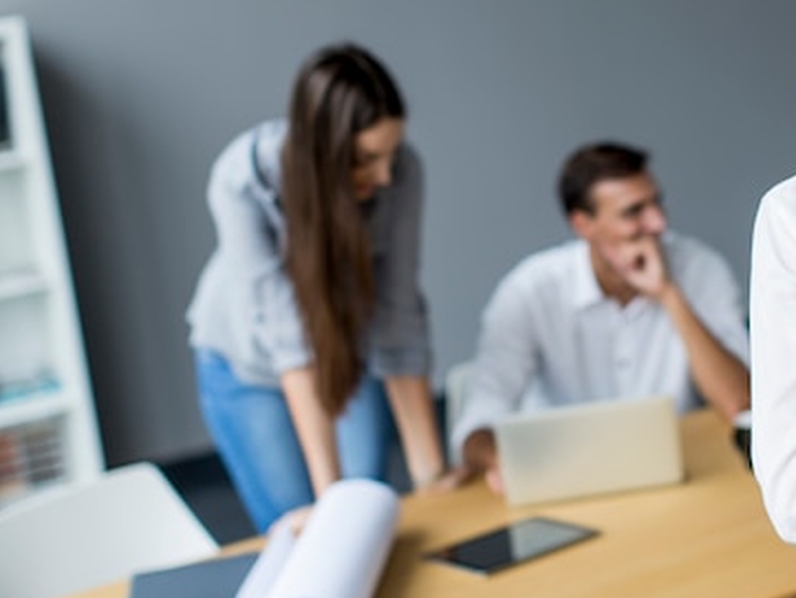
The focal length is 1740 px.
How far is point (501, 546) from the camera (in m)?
2.986
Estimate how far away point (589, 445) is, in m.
3.240
